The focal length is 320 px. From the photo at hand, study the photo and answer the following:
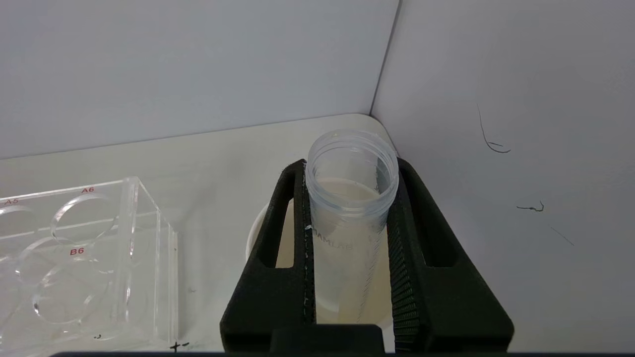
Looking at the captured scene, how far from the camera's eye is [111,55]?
222 millimetres

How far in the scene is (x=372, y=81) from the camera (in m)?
0.303

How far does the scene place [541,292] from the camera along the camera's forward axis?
168 millimetres

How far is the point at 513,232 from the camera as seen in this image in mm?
179

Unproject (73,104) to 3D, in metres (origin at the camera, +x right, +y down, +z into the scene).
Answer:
(-0.188, -0.060, 0.245)

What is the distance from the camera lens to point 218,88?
26.7 centimetres

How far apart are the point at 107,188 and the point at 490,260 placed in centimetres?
23.4

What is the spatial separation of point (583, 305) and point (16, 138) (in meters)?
0.389

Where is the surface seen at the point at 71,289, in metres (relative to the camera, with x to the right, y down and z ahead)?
(-0.143, 0.061, 0.184)

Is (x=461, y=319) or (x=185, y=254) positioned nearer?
(x=461, y=319)

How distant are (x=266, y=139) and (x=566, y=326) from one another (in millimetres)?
251

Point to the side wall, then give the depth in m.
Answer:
(496, 173), 0.183 m

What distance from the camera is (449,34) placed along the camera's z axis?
7.85 inches

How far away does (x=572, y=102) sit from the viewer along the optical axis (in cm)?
13.4

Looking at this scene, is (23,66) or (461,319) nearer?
(461,319)

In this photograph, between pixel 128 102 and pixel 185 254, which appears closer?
pixel 185 254

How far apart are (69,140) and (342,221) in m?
0.276

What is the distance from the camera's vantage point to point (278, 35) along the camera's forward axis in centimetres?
24.2

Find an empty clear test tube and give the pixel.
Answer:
[347, 238]
